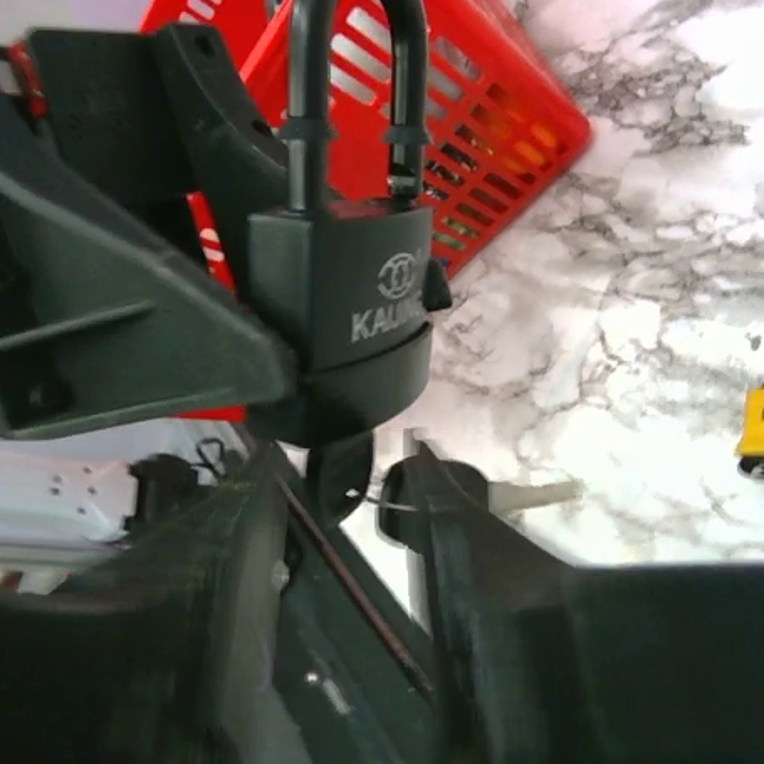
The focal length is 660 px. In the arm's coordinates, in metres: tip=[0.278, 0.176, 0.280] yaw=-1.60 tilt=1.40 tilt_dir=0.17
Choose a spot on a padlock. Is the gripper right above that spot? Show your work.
Padlock: pixel (353, 303)
Spot straight below the gripper: (345, 451)
Gap right in the picture ≈ 0.022 m
Gap up in the picture ≈ 0.022 m
Picture right, in the arm's axes = (cos(yaw), sin(yaw)) = (cos(-1.60), sin(-1.60)) = (-0.029, -1.000)
Picture up, in the arm's axes = (-sin(yaw), cos(yaw)) = (1.000, -0.029)
Move = gap right × picture right + gap up × picture up = 0.022 × (-0.029, -1.000) + 0.022 × (1.000, -0.029) = (0.021, -0.023) m
New position = tip + move = (0.278, 0.176) + (0.021, -0.023) = (0.299, 0.153) m
Distance to move = √(0.021² + (-0.023)²) = 0.031 m
Lined up (within 0.02 m)? 0.031 ≥ 0.02, so no
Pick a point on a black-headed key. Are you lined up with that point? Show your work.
Black-headed key: pixel (338, 459)
Spot straight below the gripper: (345, 451)
Gap right in the picture ≈ -0.005 m
Gap up in the picture ≈ -0.001 m
Picture right, in the arm's axes = (cos(yaw), sin(yaw)) = (cos(-1.60), sin(-1.60)) = (-0.029, -1.000)
Picture up, in the arm's axes = (-sin(yaw), cos(yaw)) = (1.000, -0.029)
Move = gap right × picture right + gap up × picture up = -0.005 × (-0.029, -1.000) + (-0.001) × (1.000, -0.029) = (-0.001, 0.005) m
New position = tip + move = (0.278, 0.176) + (-0.001, 0.005) = (0.277, 0.181) m
Distance to move = √((-0.001)² + 0.005²) = 0.005 m
Lined up (within 0.02 m)? 0.005 < 0.02, so yes
